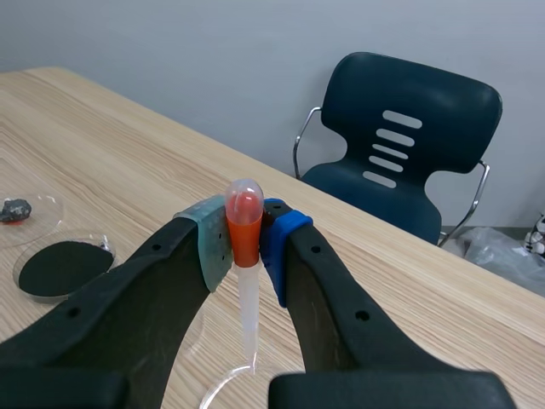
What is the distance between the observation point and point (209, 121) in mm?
1095

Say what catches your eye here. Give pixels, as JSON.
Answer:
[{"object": "clear dropper", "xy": [248, 293]}]

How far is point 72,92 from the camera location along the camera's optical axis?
644 mm

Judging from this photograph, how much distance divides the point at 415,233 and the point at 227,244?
0.886 m

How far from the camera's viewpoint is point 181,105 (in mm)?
1053

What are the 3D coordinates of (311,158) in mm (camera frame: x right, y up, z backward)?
(117, 156, -1169)

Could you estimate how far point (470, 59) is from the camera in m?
0.989

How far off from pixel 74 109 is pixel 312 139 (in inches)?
28.33

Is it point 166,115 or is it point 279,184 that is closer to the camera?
point 279,184

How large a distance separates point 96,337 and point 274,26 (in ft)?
3.254

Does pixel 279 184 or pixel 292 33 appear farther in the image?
pixel 292 33

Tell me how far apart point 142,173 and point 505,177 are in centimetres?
142.4

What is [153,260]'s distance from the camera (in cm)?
7.3

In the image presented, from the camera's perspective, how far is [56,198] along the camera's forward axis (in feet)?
1.339

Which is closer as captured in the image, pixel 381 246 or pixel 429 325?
pixel 429 325

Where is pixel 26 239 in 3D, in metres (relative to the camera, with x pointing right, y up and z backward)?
(-0.270, -0.040, -0.353)

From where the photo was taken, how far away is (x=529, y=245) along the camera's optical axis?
4.653 feet

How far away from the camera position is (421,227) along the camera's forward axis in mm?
926
